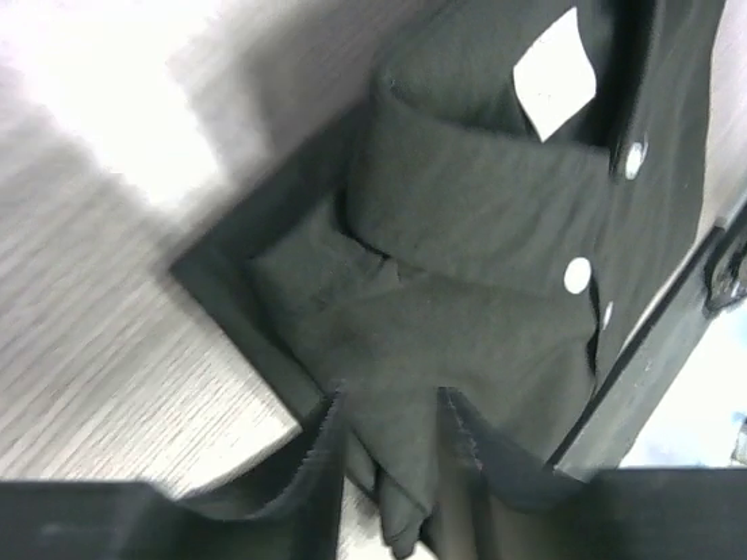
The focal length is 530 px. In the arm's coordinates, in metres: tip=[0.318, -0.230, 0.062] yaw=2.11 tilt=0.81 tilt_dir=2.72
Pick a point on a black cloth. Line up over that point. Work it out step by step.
Black cloth: pixel (416, 283)
Spot straight below the gripper: (325, 348)
Gap right in the image ≈ 0.030 m
Gap up in the image ≈ 0.018 m
Image right, in the arm's axes = (cos(yaw), sin(yaw)) = (cos(2.11), sin(2.11)) = (-0.513, 0.858)
Image up, in the arm's axes = (-sin(yaw), cos(yaw)) = (-0.858, -0.513)
Move = gap right * image right + gap up * image up = 0.030 * (-0.513, 0.858) + 0.018 * (-0.858, -0.513) = (-0.031, 0.017) m
Target = tip + move = (0.318, -0.230) + (-0.031, 0.017) = (0.287, -0.213) m
Distance to move = sqrt((-0.031)^2 + 0.017^2) = 0.035 m
Lined up before the move (within 0.02 m)? 0.035 >= 0.02, so no
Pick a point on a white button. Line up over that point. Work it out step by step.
White button: pixel (578, 271)
Spot straight below the gripper: (325, 348)
Gap right in the image ≈ 0.098 m
Gap up in the image ≈ 0.012 m
Image right, in the arm's axes = (cos(yaw), sin(yaw)) = (cos(2.11), sin(2.11)) = (-0.513, 0.858)
Image up, in the arm's axes = (-sin(yaw), cos(yaw)) = (-0.858, -0.513)
Move = gap right * image right + gap up * image up = 0.098 * (-0.513, 0.858) + 0.012 * (-0.858, -0.513) = (-0.061, 0.078) m
Target = tip + move = (0.318, -0.230) + (-0.061, 0.078) = (0.257, -0.152) m
Distance to move = sqrt((-0.061)^2 + 0.078^2) = 0.099 m
Lined up before the move (within 0.02 m)? 0.099 >= 0.02, so no
